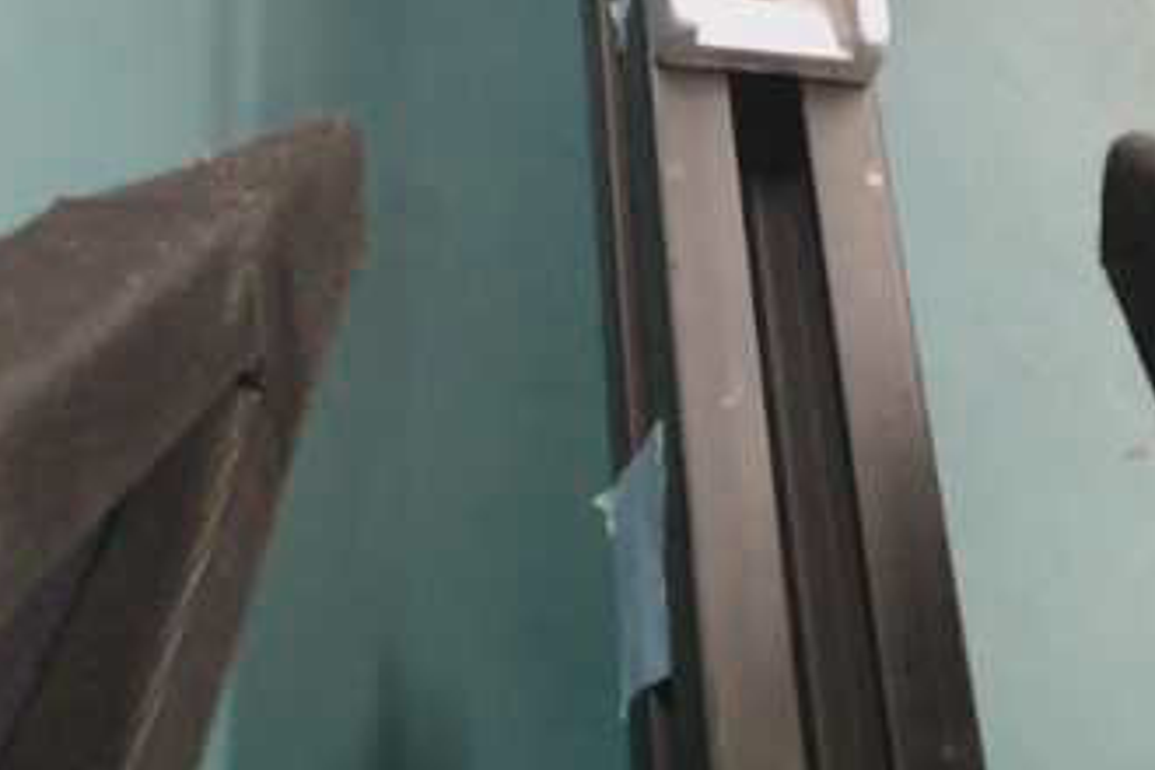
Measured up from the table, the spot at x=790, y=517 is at 32 millimeters.
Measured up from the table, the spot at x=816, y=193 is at 35 millimeters.
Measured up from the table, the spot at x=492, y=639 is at 0 millimeters.
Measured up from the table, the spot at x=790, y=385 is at 31 millimeters.
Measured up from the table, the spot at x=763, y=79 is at 35 millimeters.
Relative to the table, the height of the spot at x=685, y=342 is 36 millimeters.
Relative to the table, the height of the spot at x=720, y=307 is 36 millimeters.
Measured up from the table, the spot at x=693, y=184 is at 36 millimeters.
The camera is 170 millimeters above the table.
